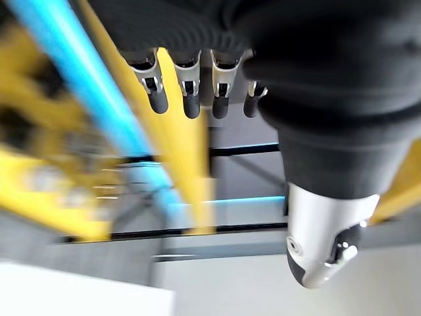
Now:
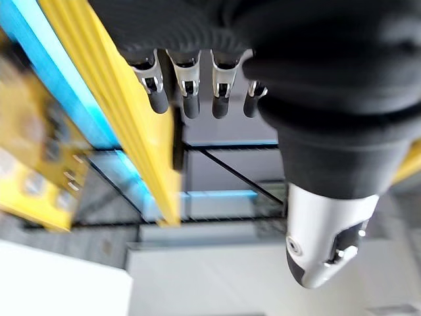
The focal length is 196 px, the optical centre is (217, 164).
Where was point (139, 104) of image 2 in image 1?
[170, 108]
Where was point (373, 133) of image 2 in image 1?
on the gripper
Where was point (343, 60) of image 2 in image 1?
on the gripper
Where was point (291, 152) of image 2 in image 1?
on the gripper
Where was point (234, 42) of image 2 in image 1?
on the gripper
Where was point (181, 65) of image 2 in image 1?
on the gripper
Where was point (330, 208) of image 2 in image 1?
on the gripper
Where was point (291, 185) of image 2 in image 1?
on the gripper
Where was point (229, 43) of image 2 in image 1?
on the gripper
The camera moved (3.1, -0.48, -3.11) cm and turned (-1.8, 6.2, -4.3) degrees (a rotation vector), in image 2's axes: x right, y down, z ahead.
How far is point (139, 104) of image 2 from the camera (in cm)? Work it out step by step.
Match in image 1: (170, 108)
Lens distortion: small
Without the rotation = (170, 108) rotated by (1.8, -6.2, 4.3) degrees = (151, 95)
Shift in x = 151 - 139 = 12 px
Pixels from centre = 151 - 217 = -66 px
Depth = (focal length * move right - pixels from centre * move ahead) / shift = (196 * 3.1 - (-66) * (-3.11)) / 12 = (607.6 - 205.26) / 12 = 402.34 / 12 = 33.5 cm
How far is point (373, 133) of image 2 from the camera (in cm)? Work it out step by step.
Match in image 1: it moves with the camera, so can't triangulate
Depth by eye: about 4.9 cm
